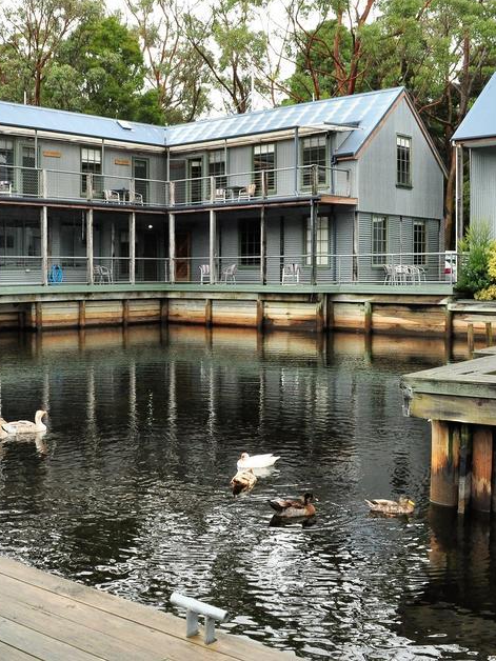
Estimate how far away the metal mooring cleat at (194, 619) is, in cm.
405.5
